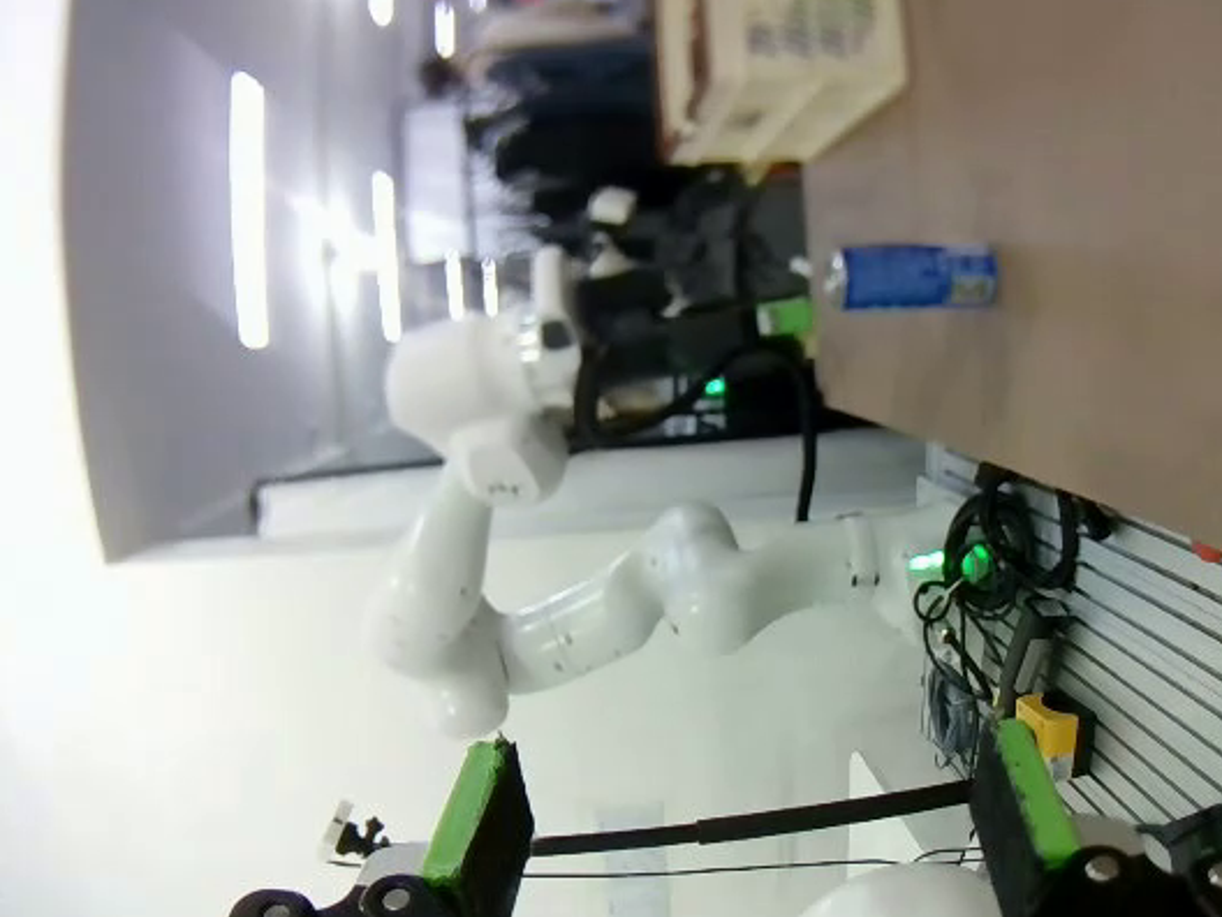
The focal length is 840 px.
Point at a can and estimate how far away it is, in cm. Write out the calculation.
Pixel: (910, 276)
Edge pixels: (911, 246), (912, 308)
Apparent size = sqrt((912 - 911)**2 + (308 - 246)**2) = 62 px
Physical size ~ 4.8 cm
Distance = focal length * physical size / apparent size = 840 * 4.8 / 62 = 65.0 cm
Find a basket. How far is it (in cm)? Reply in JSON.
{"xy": [790, 19], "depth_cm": 69.4}
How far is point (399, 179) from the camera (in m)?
2.70
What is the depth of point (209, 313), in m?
2.19
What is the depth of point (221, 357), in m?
2.26
